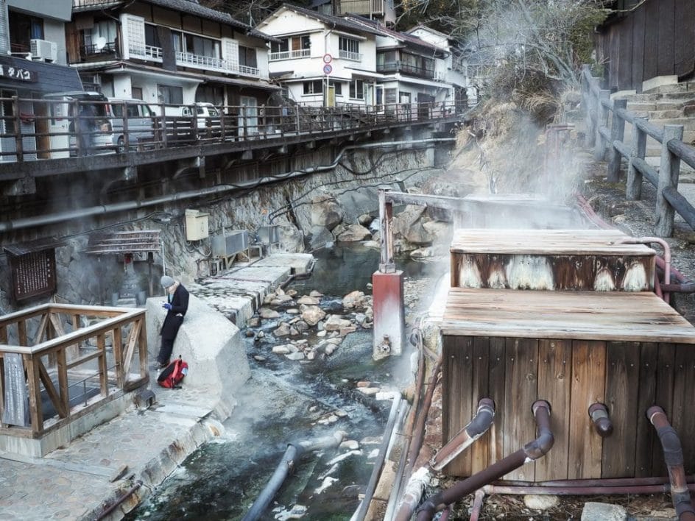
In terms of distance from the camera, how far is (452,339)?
3561 millimetres

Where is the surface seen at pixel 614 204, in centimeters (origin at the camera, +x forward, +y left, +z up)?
(765, -339, 72)

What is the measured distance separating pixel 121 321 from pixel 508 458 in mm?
6903

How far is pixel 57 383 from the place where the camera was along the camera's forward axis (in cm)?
916

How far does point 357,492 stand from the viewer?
7973 millimetres

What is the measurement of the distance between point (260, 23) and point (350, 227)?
2077 centimetres

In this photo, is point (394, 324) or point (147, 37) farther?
point (147, 37)

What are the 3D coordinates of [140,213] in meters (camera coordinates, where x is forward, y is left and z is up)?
(17.17, 5.89, 1.33)

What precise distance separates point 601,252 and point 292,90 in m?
39.7

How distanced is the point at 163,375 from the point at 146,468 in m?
2.74

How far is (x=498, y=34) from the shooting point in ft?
66.3

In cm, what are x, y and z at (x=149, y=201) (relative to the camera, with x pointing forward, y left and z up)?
(1734, 572, 171)

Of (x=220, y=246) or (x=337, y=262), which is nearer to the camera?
(x=220, y=246)

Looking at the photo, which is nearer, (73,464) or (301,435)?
(73,464)

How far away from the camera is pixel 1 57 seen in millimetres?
17703

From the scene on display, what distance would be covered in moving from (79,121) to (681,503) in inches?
544

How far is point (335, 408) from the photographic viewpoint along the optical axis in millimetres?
10781

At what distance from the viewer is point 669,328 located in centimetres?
342

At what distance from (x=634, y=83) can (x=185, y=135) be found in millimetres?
14625

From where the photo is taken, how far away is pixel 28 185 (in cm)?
1237

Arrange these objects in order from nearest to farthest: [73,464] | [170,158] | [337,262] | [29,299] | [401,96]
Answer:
[73,464] → [29,299] → [170,158] → [337,262] → [401,96]

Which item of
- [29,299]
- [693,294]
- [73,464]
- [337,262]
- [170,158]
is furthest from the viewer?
[337,262]

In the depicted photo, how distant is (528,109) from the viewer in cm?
2162
